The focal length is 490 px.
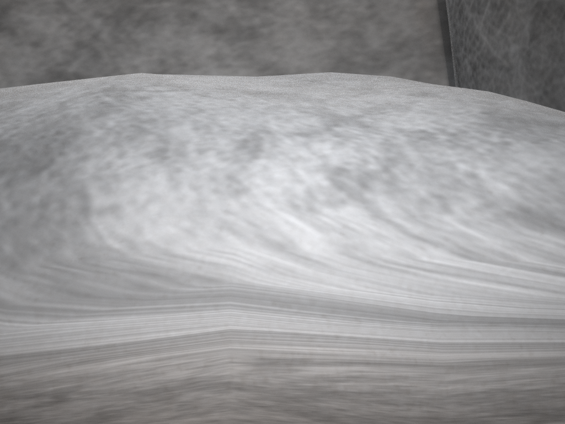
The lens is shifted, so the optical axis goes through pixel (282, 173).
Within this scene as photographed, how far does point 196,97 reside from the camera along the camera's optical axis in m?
0.22

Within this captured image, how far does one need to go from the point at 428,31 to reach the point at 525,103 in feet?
0.76

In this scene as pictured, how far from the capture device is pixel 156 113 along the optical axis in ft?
0.65

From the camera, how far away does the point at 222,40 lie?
1.44 ft

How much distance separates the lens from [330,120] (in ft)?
0.66

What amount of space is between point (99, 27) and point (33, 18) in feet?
0.20

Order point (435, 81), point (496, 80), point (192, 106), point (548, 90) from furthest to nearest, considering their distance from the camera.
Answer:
point (435, 81) > point (496, 80) > point (548, 90) > point (192, 106)

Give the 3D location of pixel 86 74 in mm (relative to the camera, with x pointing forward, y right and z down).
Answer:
(444, -178, -90)

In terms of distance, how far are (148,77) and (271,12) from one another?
0.21 meters

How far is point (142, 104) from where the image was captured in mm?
205

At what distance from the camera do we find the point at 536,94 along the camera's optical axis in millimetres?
338

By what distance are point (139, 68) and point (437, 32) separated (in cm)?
27

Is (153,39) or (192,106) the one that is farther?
(153,39)

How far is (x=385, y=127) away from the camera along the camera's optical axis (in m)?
0.20

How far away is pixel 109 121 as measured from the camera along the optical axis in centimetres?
19

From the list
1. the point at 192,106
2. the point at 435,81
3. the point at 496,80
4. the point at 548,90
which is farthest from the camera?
the point at 435,81

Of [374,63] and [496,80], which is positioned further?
[374,63]

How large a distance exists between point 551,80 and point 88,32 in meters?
0.38

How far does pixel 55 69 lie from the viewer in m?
0.45

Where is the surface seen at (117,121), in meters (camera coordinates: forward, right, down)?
(0.19, -0.06, -0.02)

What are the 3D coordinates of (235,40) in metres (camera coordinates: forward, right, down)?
(0.44, -0.04, -0.12)

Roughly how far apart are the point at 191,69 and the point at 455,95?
0.27 metres

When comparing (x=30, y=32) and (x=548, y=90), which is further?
(x=30, y=32)
